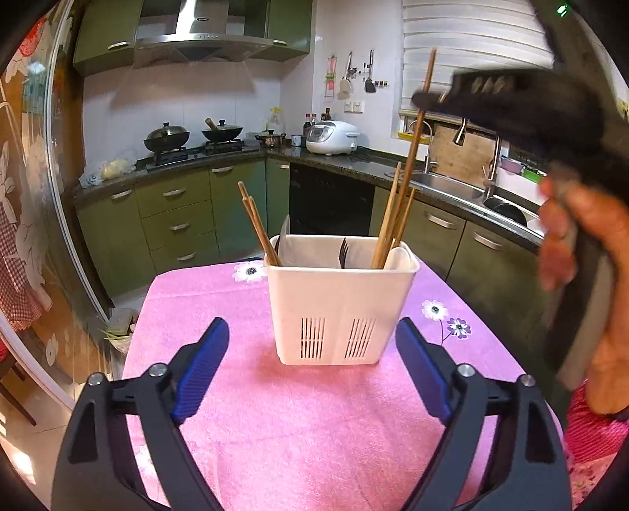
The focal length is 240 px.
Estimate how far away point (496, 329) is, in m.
0.671
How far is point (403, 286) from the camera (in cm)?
21.5
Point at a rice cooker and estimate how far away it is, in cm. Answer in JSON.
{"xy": [328, 137], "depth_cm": 125.5}
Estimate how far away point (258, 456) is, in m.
0.184
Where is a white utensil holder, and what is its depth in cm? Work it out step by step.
Location: (333, 316)
Edge pixels: (270, 299), (404, 302)
Apparent span = sqrt((404 - 270)^2 + (302 - 299)^2) = 134 px
Actual span: about 13.2 cm
Depth = focal length * actual span / apparent span = 240 * 13.2 / 134 = 23.6 cm
